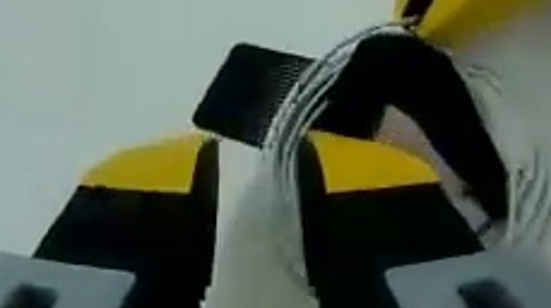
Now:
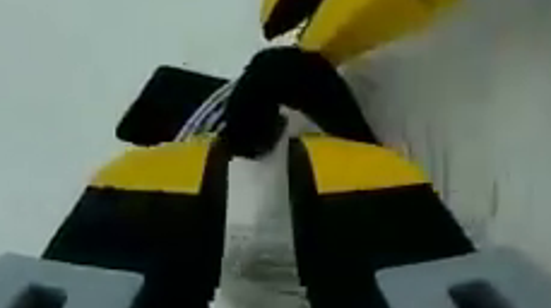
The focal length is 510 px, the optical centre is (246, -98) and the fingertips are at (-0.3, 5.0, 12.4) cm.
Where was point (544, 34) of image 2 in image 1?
out of view
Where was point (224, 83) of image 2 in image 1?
[312, 62]
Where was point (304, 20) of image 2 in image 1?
out of view
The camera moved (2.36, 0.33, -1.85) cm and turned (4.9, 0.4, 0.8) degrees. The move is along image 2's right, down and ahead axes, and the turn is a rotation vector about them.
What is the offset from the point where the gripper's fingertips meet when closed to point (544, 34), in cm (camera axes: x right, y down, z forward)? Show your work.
Same point in image 1: out of view, so can't triangulate
Depth by eye ~ 15.3 cm
Right of the camera ~ 10.5 cm
Down from the camera ~ 4.7 cm
From the fingertips = (right, down, depth) - fingertips = (10.5, 4.7, 15.3) - (-0.3, 5.0, 12.4) = (10.8, -0.3, 2.9) cm
Would the fingertips close on that exact spot? no
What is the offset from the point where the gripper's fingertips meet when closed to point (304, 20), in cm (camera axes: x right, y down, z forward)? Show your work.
Same point in image 1: out of view, so can't triangulate
Depth by eye ~ 15.2 cm
Right of the camera = (x - centre x) * depth / focal length = (304 - 246) * 15.2 / 510 = 1.7 cm
Down from the camera = (y - centre y) * depth / focal length = (20 - (-98)) * 15.2 / 510 = 3.5 cm
From the fingertips = (right, down, depth) - fingertips = (1.7, 3.5, 15.2) - (-0.3, 5.0, 12.4) = (2.0, -1.5, 2.8) cm
Would the fingertips close on that exact spot? no
